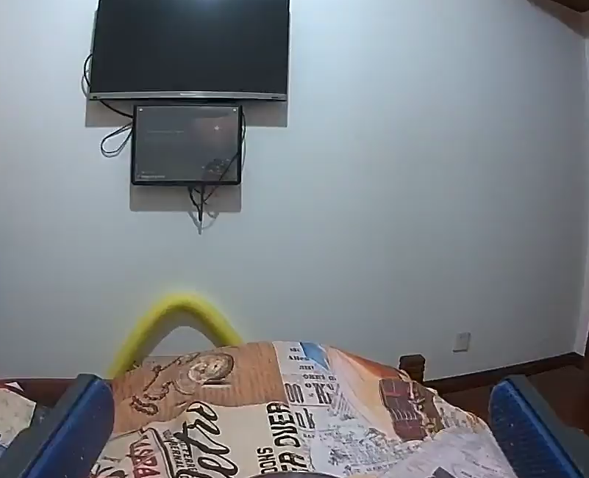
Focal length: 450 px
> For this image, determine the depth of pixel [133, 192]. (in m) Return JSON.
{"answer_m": 1.58}
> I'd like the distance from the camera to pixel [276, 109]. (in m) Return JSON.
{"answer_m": 1.67}
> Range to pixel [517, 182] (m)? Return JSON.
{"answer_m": 1.95}
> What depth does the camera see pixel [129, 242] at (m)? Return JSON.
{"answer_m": 1.60}
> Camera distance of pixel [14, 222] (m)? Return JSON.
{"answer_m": 1.48}
